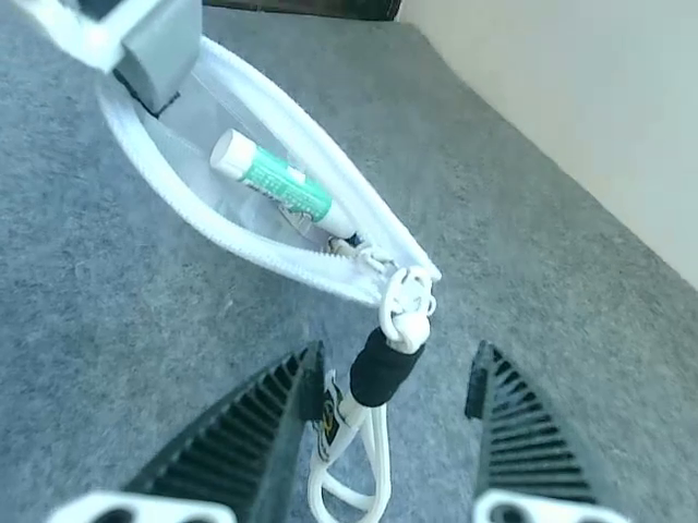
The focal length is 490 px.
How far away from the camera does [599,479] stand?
8.0 cm

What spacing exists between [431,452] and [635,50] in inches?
15.42

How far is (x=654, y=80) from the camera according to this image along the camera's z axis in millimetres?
423

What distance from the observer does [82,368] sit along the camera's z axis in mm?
235

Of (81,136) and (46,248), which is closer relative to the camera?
(46,248)

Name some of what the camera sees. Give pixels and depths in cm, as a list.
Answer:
- glue stick (274, 175): 21.2 cm

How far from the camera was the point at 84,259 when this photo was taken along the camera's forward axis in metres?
0.276

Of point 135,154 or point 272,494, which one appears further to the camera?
point 135,154

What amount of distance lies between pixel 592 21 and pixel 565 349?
31.9cm

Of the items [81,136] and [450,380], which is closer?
[450,380]

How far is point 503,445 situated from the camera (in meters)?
0.090

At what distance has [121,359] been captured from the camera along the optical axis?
0.243m

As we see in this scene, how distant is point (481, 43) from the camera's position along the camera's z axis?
569 mm

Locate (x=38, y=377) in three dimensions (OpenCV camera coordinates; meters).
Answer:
(-0.148, 0.053, 0.226)

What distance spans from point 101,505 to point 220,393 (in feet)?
0.591

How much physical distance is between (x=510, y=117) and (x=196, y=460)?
545 millimetres

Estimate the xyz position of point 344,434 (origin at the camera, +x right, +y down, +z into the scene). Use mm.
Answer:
(-6, 60, 170)

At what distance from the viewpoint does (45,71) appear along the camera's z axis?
384mm
